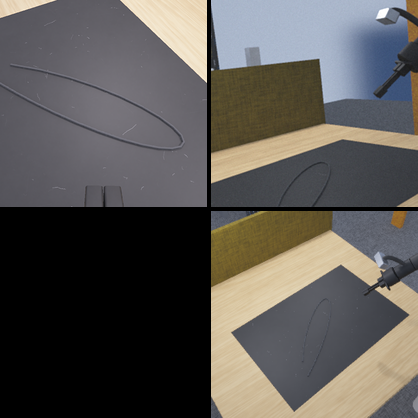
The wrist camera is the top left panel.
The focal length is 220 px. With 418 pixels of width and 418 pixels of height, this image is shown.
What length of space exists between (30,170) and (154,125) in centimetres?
20.9

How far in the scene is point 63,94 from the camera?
0.389 meters

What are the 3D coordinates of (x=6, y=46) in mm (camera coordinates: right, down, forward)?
(-195, -115, 438)

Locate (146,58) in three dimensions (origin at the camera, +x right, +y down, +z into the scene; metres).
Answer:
(0.086, -0.090, 0.452)

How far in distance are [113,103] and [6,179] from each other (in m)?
0.205

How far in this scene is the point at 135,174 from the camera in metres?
0.327

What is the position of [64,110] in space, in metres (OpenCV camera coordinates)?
(-0.066, 0.012, 0.373)

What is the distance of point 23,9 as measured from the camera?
1.648ft

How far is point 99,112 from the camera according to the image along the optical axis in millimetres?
376

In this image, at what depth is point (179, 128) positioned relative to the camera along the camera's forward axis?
0.374 meters

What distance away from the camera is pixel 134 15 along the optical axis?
1.703 feet

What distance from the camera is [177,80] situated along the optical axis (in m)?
0.428

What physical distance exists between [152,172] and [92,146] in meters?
0.096

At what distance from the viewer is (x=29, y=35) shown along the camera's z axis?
0.459 metres

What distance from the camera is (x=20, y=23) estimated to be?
1.561 ft
